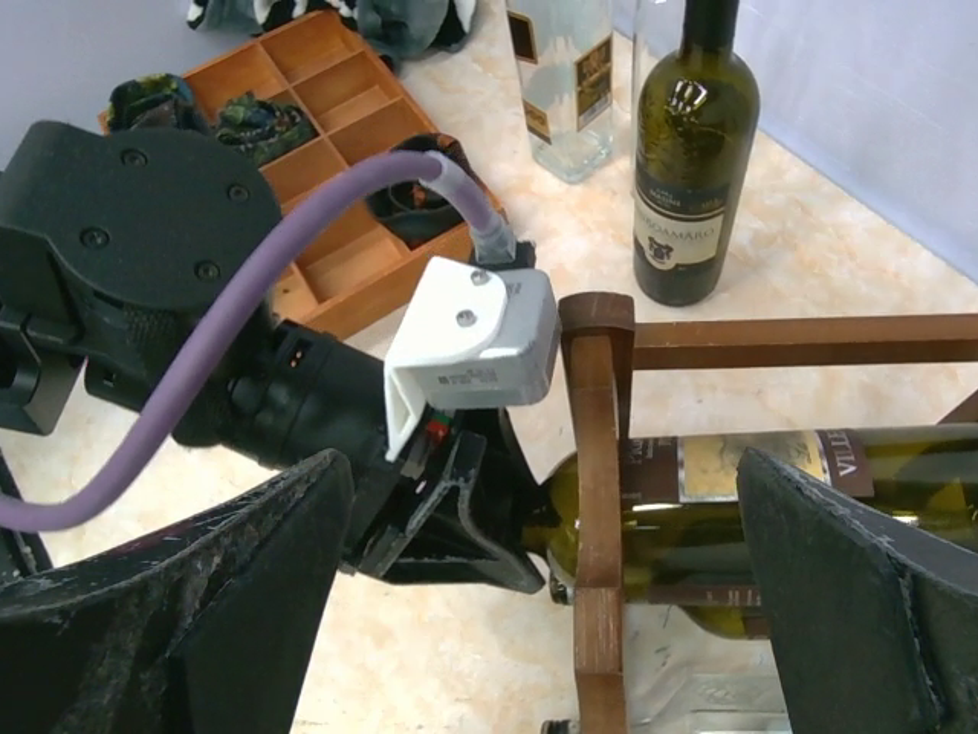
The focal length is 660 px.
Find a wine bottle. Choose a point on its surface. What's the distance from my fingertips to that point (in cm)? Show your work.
Where the fingertips would meet: pixel (545, 463), depth ≈ 14.9 cm
Wine bottle: pixel (699, 98), depth ≈ 38.4 cm
Ahead = object depth - fingertip depth = 38.4 - 14.9 = 23.5 cm
Right of the fingertips ≈ 8.3 cm
Down from the fingertips ≈ -17.9 cm
Distance = √(ahead² + right² + down²) = √(23.5² + 8.3² + (-17.9)²) = 30.7 cm
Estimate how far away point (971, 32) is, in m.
0.45
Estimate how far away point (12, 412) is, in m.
0.22
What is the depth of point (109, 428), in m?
0.55
